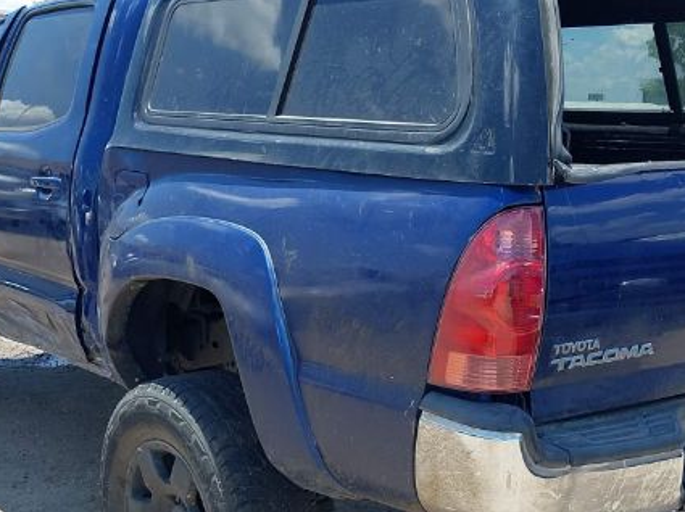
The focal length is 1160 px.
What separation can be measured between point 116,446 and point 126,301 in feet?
1.53

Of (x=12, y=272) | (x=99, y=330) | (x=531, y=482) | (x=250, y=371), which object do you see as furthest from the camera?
(x=12, y=272)

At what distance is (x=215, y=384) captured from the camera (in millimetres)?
3448

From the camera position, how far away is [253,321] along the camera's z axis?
308 cm

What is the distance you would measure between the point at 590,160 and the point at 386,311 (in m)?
1.88

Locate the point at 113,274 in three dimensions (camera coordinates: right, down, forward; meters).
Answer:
(-0.72, 0.06, 3.69)

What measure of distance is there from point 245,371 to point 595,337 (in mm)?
979

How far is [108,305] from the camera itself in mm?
3770

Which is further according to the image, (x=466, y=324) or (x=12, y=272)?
(x=12, y=272)

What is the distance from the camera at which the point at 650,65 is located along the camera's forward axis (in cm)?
439

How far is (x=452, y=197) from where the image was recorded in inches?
105

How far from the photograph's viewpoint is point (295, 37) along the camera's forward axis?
3.33m

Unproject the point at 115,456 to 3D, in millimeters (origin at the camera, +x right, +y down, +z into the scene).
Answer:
(-723, 639, 3693)

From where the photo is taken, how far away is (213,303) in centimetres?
391

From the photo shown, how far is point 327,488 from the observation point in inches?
118

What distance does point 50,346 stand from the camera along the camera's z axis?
4.61 m

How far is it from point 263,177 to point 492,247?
2.97ft

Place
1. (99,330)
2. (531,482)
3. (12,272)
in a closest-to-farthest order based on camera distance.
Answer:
(531,482) → (99,330) → (12,272)

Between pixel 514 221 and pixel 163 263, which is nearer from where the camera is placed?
pixel 514 221

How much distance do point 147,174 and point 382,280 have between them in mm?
1301

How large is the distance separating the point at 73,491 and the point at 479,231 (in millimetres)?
3038

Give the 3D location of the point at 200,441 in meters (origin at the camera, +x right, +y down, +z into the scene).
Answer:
(-0.40, 0.53, 3.27)

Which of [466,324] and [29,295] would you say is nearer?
[466,324]
